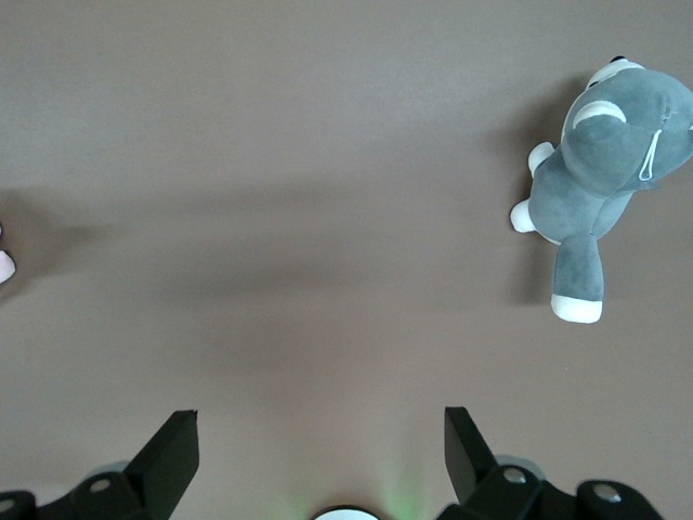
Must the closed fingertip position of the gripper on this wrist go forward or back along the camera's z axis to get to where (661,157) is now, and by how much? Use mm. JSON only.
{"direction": "forward", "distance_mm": 213}

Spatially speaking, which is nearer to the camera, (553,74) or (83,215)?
(553,74)

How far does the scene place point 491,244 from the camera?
0.552 metres

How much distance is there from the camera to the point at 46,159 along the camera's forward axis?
1.722 ft

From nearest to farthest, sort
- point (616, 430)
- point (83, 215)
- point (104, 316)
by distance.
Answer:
point (83, 215) < point (104, 316) < point (616, 430)

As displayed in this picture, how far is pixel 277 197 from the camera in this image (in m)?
0.537

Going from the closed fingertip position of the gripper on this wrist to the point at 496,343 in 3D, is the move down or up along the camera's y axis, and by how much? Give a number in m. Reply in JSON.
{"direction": "down", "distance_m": 0.057}

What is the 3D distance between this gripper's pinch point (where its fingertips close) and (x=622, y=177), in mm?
382

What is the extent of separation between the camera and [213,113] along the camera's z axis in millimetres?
507

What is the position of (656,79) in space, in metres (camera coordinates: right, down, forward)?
(0.273, -0.162, 0.369)

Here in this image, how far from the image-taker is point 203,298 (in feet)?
1.897

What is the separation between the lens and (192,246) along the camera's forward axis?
556 millimetres

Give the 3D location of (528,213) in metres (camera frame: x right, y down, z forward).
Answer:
(0.219, -0.058, 0.509)

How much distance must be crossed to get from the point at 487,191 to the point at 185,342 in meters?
0.464

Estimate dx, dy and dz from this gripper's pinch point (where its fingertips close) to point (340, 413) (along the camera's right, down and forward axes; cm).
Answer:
(-0.2, 16.9, 46.7)

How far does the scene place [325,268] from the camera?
0.564 metres

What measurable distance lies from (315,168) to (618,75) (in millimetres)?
329

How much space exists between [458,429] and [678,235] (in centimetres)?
58.2

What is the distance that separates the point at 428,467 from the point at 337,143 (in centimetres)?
51.1

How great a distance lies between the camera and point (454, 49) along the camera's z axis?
19.05 inches

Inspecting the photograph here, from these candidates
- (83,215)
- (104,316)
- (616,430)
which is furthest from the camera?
(616,430)

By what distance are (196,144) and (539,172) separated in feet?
1.357

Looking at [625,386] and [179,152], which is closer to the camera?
[179,152]

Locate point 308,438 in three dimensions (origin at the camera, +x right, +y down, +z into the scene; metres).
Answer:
(-0.063, 0.272, 0.644)

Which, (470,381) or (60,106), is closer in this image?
(60,106)

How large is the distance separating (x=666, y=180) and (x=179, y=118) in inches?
24.13

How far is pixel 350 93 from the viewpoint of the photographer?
500 mm
